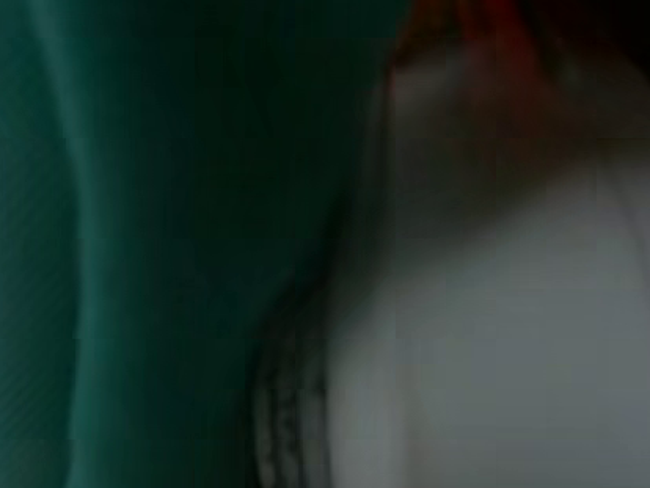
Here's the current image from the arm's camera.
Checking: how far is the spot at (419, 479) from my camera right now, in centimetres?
Close to 6.9 cm.
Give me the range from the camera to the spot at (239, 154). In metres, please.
The camera is 0.071 m from the spot at (239, 154).
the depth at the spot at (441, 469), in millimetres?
67 mm, roughly.
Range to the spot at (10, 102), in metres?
I'd say 0.071 m.
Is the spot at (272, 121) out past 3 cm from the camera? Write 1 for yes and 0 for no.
1
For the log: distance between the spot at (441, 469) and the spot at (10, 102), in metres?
I get 0.062 m.
